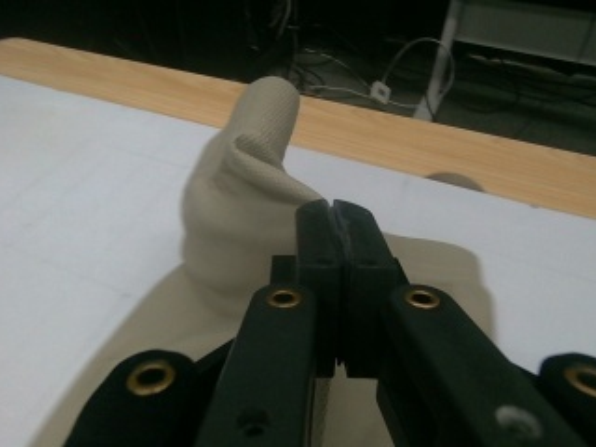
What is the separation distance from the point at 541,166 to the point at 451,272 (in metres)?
0.151

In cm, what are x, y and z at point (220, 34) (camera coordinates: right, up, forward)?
(-26.8, 65.7, 140.1)

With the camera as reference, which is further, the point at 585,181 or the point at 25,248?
the point at 585,181

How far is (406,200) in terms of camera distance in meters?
0.265

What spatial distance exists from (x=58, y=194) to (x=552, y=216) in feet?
1.064

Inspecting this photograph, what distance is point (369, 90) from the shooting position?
1.659 m

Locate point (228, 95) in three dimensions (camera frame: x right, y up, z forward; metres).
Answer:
(-0.067, 0.122, 0.385)

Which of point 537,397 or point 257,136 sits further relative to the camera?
point 257,136

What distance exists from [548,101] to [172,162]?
165.6cm

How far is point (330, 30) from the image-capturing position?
179.2 centimetres

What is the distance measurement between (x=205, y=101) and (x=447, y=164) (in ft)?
0.738

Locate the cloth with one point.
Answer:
(241, 211)

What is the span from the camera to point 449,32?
1328 mm

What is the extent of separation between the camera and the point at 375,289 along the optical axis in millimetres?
75

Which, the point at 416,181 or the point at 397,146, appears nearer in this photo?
the point at 416,181

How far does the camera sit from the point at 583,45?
1.270 meters

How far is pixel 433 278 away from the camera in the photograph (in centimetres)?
22.1

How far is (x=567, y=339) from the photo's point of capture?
0.198 metres
